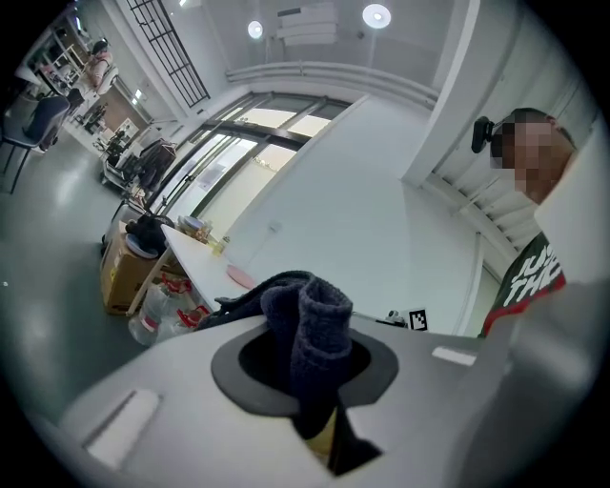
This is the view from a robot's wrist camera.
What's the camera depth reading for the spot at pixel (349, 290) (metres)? around 1.04 m
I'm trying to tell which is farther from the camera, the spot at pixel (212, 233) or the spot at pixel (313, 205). the spot at pixel (212, 233)
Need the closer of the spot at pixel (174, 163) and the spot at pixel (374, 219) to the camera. the spot at pixel (374, 219)
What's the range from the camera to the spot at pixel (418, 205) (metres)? around 1.17 m
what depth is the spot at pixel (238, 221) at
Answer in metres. around 1.31 m
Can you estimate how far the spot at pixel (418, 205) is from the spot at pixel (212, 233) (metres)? around 2.44 m
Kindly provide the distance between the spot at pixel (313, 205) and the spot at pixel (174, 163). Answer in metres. around 3.48 m
